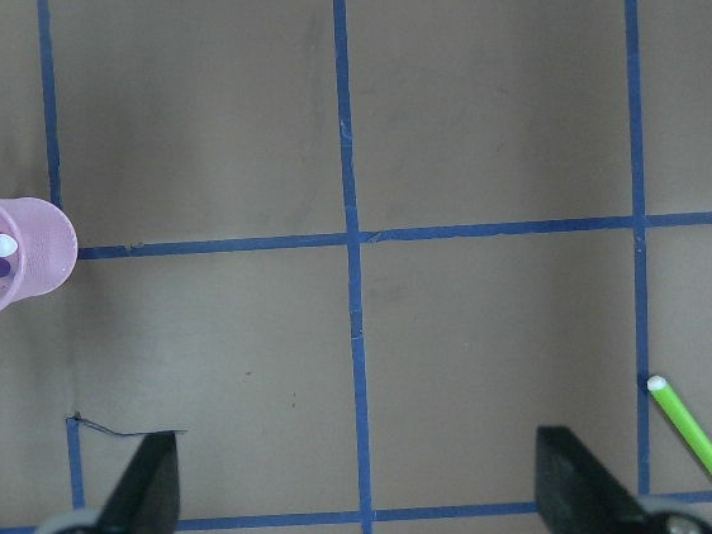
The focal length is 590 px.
Query: Would a 13 cm advance of the TCP along its approach vector fall short of the green pen? True or false?
Result: true
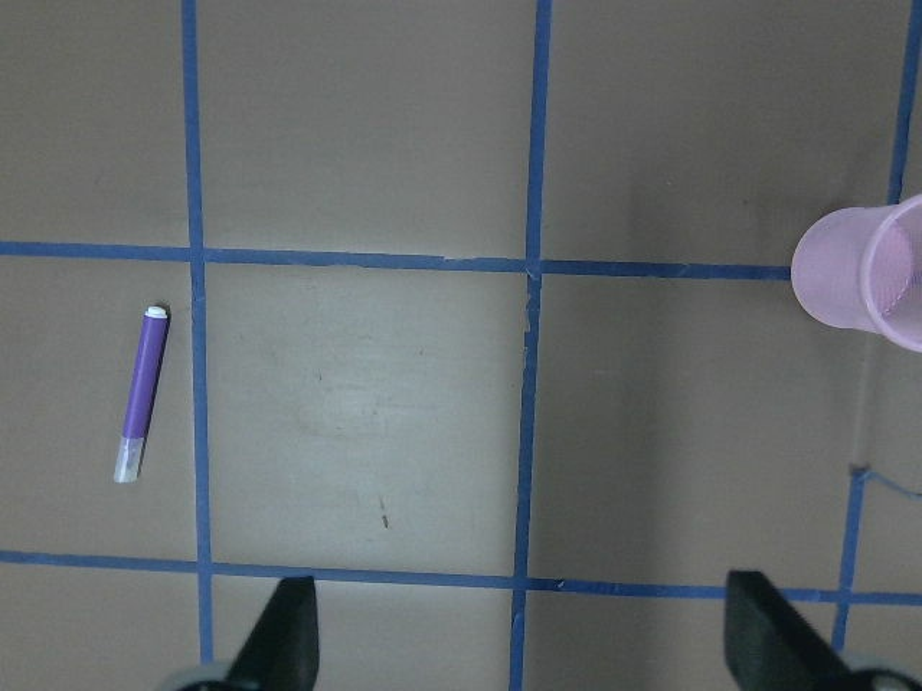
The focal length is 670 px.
Query: Would a 60 cm advance of the TCP along its approach vector fall short of the pen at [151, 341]? True or false?
Result: false
